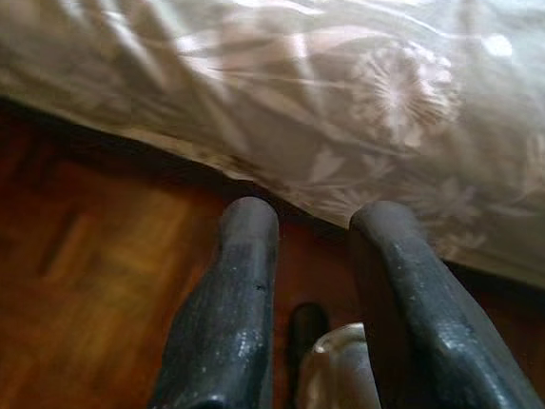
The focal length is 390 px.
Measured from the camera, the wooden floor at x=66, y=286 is 71 centimeters away.
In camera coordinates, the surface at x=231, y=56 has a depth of 30 centimeters.
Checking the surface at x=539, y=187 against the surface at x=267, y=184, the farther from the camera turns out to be the surface at x=267, y=184.
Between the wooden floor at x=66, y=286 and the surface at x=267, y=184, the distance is 50 centimeters.
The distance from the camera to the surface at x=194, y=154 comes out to 41 centimeters.
